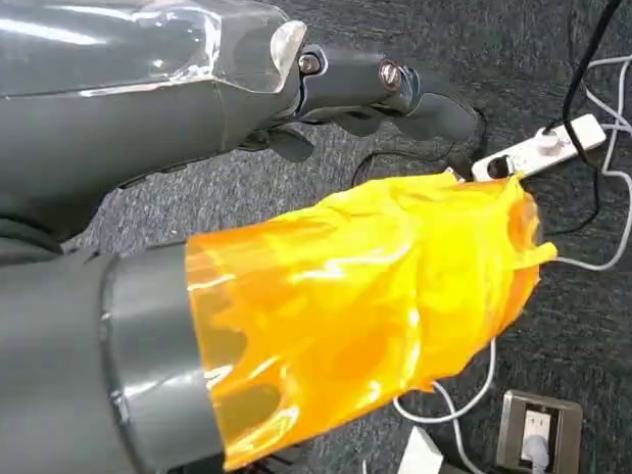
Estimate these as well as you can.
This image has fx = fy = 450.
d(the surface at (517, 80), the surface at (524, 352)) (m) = 0.434
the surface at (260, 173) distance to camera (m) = 0.688
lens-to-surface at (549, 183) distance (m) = 0.642
